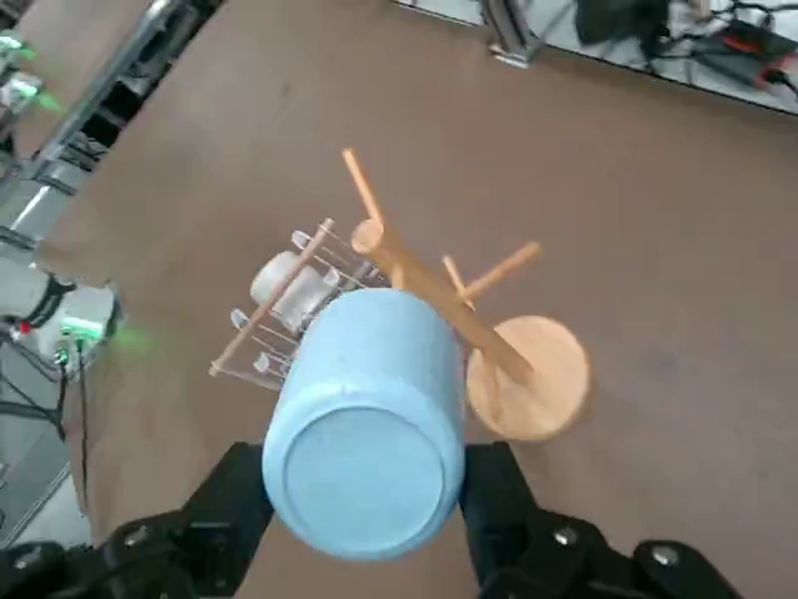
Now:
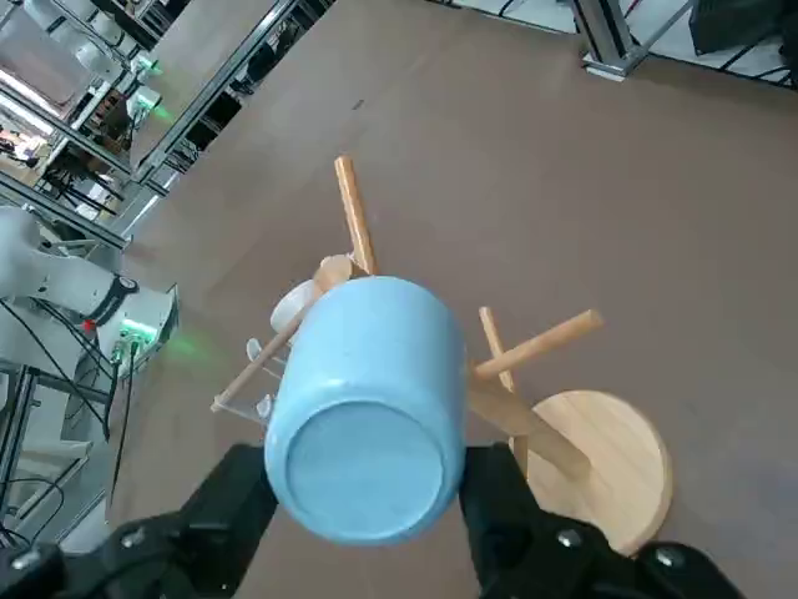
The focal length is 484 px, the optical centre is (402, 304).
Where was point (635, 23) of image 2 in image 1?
[530, 18]
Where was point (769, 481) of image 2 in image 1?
[654, 359]
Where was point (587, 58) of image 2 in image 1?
[494, 47]
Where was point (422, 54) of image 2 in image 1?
[342, 41]
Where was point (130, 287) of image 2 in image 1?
[67, 285]
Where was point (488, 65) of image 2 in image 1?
[407, 53]
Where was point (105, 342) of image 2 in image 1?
[45, 344]
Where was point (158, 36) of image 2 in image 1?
[17, 13]
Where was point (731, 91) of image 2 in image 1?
[611, 77]
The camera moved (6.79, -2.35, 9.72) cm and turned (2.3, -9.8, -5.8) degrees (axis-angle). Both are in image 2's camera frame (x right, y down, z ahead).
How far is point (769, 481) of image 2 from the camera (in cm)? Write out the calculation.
In image 1: (654, 359)
Lens distortion: small
Without the rotation = (654, 359) rotated by (-2.3, 9.8, 5.8) degrees = (764, 419)
Disparity in y = 419 - 481 = -62 px
Pixels from centre = 419 - 304 = 115 px
Depth = (focal length * move down - pixels from centre * move ahead) / disparity = (484 * (-2.35) - 115 * 9.72) / (-62) = (-1137.4 - 1117.8) / (-62) = -2255.2 / (-62) = 36.4 cm
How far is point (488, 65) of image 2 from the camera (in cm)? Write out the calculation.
In image 1: (407, 53)
Lens distortion: small
Without the rotation = (407, 53) rotated by (-2.3, 9.8, 5.8) degrees = (514, 78)
Disparity in x = 514 - 488 = 26 px
Pixels from centre = 514 - 402 = 112 px
Depth = (focal length * move right - pixels from centre * move ahead) / disparity = (484 * 6.79 - 112 * 9.72) / 26 = (3286.36 - 1088.64) / 26 = 2197.72 / 26 = 84.5 cm
